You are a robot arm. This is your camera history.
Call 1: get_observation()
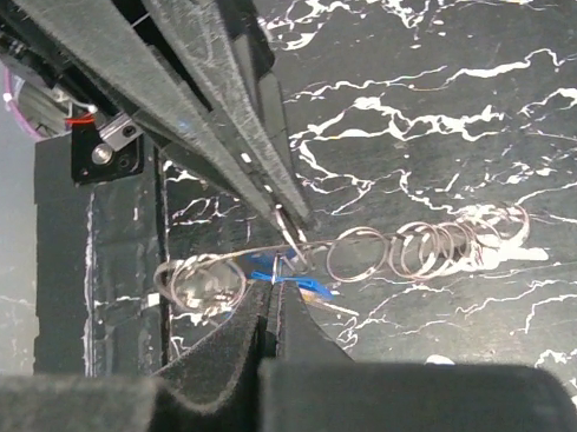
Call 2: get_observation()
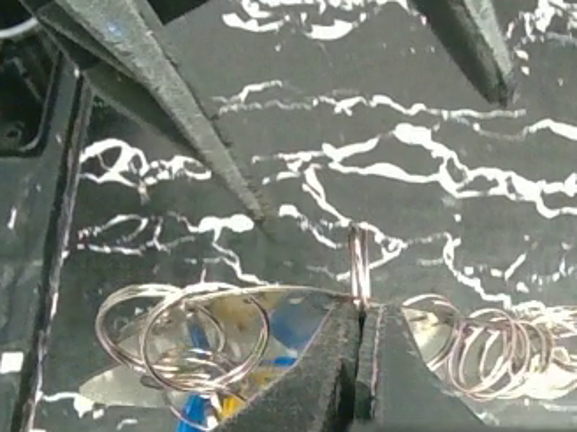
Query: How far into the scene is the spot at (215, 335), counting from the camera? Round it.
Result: It's about 38 cm away.
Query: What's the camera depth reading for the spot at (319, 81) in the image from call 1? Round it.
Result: 44 cm from the camera.
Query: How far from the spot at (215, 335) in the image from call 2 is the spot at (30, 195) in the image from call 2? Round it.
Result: Roughly 13 cm.
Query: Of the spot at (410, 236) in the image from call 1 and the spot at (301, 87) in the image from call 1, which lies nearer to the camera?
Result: the spot at (410, 236) in the image from call 1
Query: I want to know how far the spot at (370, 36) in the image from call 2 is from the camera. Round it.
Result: 47 cm from the camera.
